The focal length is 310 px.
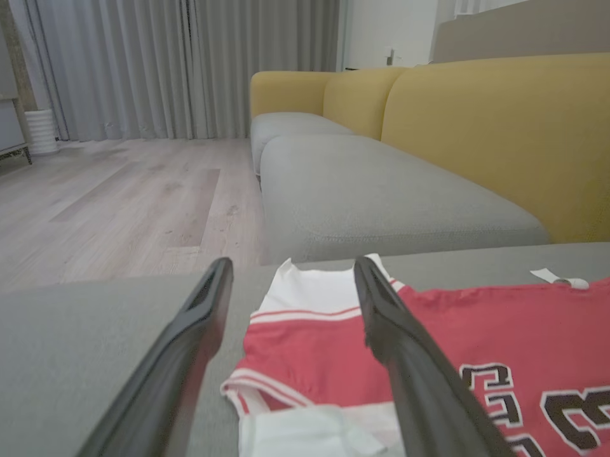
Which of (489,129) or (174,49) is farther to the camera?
(174,49)

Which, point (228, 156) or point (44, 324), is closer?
point (44, 324)

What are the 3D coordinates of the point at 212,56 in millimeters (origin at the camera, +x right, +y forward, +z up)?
(-947, 3179, 1768)

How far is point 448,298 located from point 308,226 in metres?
0.335

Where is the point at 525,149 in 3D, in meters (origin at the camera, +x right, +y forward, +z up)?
(0.538, 0.775, 0.193)

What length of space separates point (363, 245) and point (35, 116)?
3065 millimetres

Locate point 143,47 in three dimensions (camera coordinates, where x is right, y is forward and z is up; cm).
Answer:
(-159.5, 302.5, 179.6)

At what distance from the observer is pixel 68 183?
1.874 m

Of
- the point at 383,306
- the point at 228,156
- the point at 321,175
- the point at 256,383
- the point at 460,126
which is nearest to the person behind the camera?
the point at 383,306

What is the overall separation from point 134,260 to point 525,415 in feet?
3.807

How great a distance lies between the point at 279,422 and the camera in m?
0.181

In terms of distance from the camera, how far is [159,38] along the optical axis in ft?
9.921

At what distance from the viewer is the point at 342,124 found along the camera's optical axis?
7.034ft

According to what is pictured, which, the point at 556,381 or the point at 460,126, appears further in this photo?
the point at 460,126

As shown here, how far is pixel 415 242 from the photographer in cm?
59.2

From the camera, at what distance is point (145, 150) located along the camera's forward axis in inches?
109.69

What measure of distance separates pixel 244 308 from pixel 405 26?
2206 millimetres

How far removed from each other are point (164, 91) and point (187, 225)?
8.231 ft

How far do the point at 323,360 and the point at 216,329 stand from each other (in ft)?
0.560

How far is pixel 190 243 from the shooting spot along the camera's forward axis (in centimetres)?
121.2

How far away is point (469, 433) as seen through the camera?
0.172ft

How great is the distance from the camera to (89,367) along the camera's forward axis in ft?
0.768

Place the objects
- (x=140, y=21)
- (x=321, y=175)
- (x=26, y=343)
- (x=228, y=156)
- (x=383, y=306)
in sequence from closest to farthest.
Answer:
(x=383, y=306) < (x=26, y=343) < (x=321, y=175) < (x=228, y=156) < (x=140, y=21)
